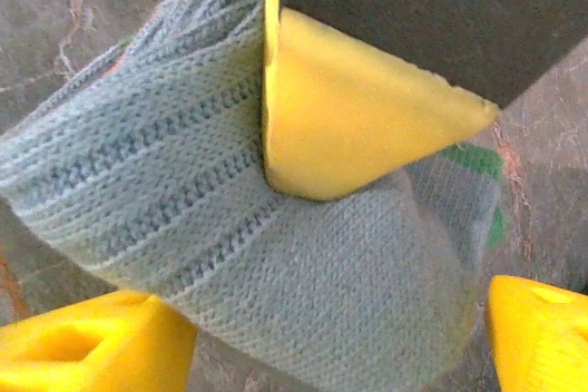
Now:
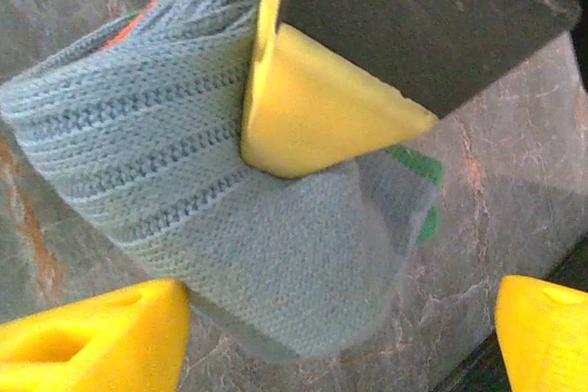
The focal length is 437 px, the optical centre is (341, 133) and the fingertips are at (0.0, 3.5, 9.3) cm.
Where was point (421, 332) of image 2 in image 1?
[472, 346]
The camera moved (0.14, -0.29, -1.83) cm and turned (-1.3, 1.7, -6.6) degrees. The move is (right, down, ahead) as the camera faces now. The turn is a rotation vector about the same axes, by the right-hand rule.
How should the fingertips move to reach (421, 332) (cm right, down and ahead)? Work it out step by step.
In image 1: (472, 346)
Lens distortion: small
Without the rotation = (472, 346) rotated by (1.3, -1.7, 6.6) degrees = (432, 345)
Disparity in y = 345 − 332 = 13 px
Pixels from centre = 345 − 133 = 212 px
Depth = (focal length × move down − pixels from centre × move ahead) ÷ disparity = (437 × (-0.29) − 212 × (-1.83)) ÷ 13 = (-126.73 − (-387.96)) ÷ 13 = 261.23 ÷ 13 = 20.1 cm
Right of the camera = (x − centre x) × depth ÷ focal length = (421 − 341) × 20.1 ÷ 437 = 3.7 cm
Down from the camera = (y − centre y) × depth ÷ focal length = (332 − 133) × 20.1 ÷ 437 = 9.2 cm
Offset = (right, down, depth) − fingertips = (3.7, 9.2, 20.1) − (0.0, 3.5, 9.3) = (3.7, 5.7, 10.8) cm
Between the fingers? no
